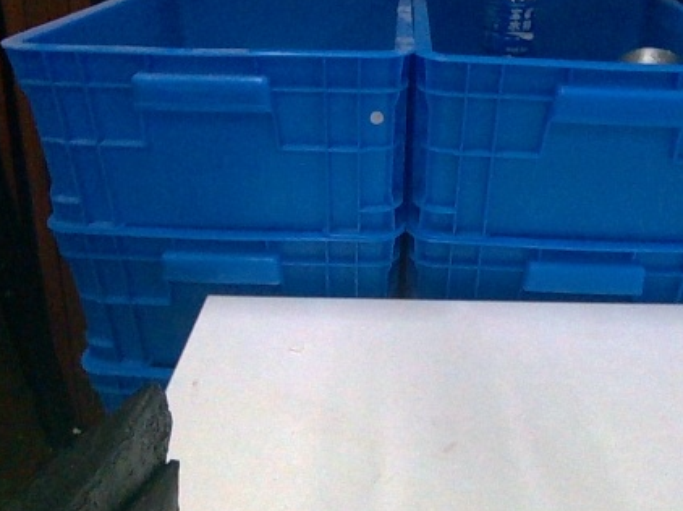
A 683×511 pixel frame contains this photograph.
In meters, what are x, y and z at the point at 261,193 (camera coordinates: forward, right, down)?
(0.554, -0.066, -0.052)

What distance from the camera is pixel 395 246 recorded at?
1.907 ft

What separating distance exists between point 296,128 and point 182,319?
0.222 m

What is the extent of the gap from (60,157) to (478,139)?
343 mm

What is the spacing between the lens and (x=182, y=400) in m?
0.476

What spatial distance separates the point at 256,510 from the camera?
390 mm

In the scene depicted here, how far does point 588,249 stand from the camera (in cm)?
55.2

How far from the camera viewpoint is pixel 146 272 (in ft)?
1.971

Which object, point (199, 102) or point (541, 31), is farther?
point (541, 31)

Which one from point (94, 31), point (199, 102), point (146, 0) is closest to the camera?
point (199, 102)

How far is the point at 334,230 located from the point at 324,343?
10.1cm

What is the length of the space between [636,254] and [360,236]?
9.59 inches

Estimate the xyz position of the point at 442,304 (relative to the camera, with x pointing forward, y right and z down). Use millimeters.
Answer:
(571, 89, 44)

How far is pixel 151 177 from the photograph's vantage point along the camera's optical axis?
1.814ft

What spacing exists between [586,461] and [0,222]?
84.0 cm

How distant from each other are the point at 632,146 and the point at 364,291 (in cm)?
25.8

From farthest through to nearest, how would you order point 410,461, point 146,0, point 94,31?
point 146,0, point 94,31, point 410,461

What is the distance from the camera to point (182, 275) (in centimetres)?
58.7

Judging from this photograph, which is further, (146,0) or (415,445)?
(146,0)

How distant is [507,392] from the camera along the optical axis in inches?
18.68

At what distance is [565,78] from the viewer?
0.485m

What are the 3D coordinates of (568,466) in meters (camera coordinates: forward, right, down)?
(0.412, 0.147, 0.137)
